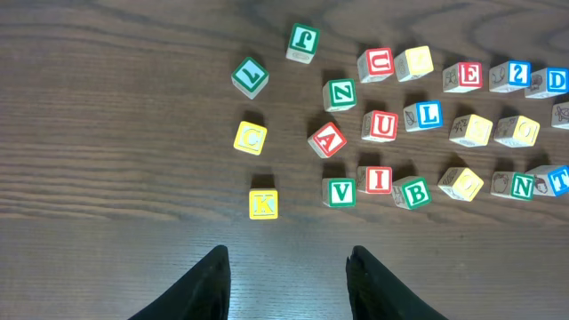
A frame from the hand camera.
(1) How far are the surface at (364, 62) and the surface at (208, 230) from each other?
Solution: It comes to 26.3 cm.
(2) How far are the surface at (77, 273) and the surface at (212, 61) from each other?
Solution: It comes to 27.9 cm.
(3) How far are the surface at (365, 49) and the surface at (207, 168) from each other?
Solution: It comes to 24.0 cm.
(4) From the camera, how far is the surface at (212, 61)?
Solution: Around 33.6 cm.
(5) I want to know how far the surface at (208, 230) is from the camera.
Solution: 33.0 cm from the camera.
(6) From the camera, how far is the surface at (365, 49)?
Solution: 35.6 cm from the camera.
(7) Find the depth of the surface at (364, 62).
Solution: Around 33.1 cm.
